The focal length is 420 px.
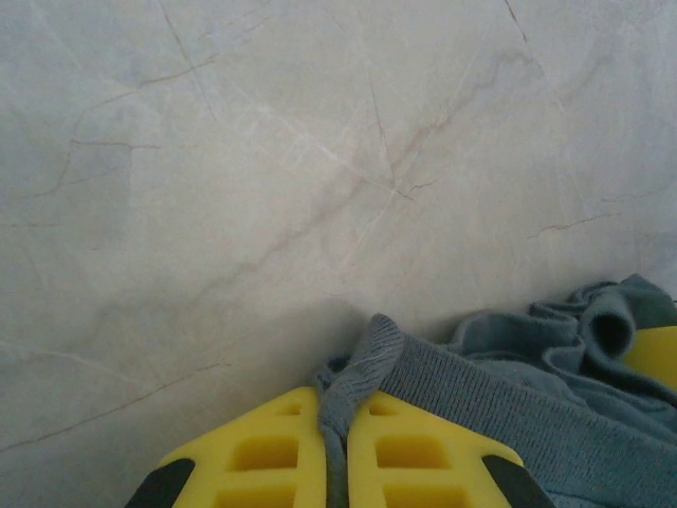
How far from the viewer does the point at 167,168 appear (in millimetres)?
74

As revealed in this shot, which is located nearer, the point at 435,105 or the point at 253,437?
the point at 253,437

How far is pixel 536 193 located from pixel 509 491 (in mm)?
113

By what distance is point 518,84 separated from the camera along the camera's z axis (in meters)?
0.13

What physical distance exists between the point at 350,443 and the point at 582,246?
144 mm

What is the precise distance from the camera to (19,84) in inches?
2.38

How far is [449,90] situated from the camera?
0.11 m

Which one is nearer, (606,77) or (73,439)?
(73,439)

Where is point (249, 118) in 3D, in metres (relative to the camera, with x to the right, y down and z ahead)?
(-0.016, -0.027, 0.081)

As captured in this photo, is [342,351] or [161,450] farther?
[342,351]

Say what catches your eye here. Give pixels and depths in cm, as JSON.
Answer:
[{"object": "ribbed hem", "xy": [365, 360], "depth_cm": 8.6}]

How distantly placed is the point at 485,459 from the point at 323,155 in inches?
2.58

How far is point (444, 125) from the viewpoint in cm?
11.2

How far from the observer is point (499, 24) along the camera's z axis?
120 mm

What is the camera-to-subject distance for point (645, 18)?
172mm

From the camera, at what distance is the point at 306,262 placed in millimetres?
93

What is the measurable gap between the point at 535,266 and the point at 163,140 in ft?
0.43

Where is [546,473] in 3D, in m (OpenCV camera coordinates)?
(0.054, 0.055, 0.103)
